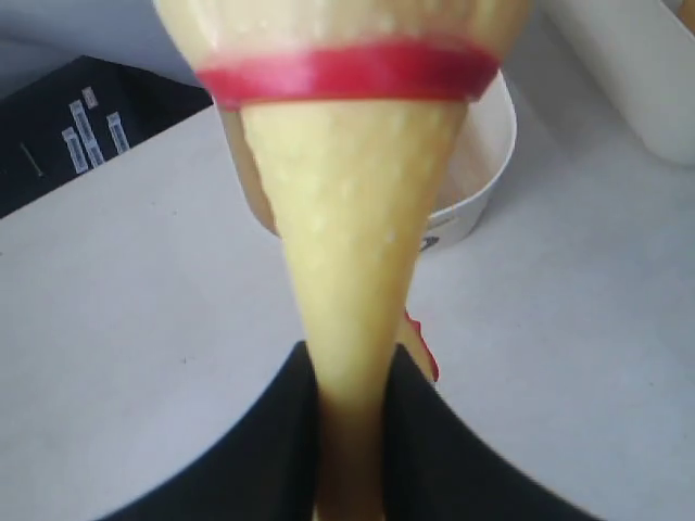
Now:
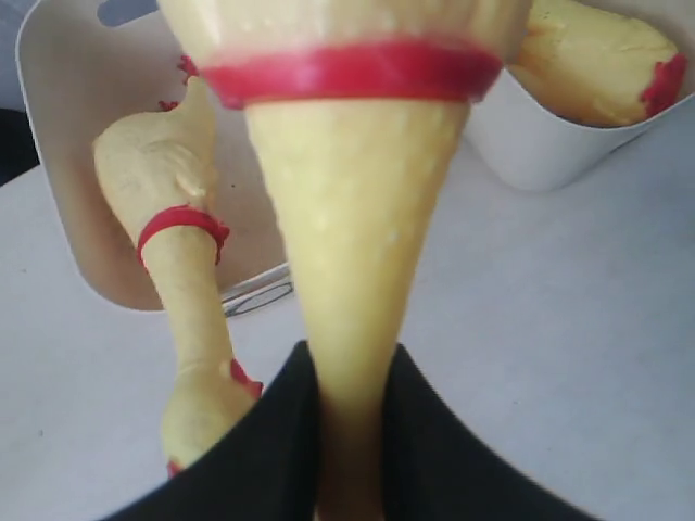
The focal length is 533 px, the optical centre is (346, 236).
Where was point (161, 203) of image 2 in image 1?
hidden
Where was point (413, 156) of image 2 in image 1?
moved
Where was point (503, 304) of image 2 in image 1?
[640, 280]
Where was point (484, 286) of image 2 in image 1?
[620, 259]
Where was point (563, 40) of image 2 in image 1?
out of view
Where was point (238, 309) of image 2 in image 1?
hidden
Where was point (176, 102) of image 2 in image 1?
hidden
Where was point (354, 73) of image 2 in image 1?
moved
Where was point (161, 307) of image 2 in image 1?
hidden
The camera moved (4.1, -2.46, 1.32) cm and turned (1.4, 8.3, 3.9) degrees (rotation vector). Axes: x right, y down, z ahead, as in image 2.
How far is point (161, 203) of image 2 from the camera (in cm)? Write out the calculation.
Match in image 1: hidden, so can't triangulate
Depth ≈ 32.0 cm
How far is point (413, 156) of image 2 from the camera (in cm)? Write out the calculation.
Match in image 1: it moved, so can't triangulate
Depth ≈ 7.4 cm
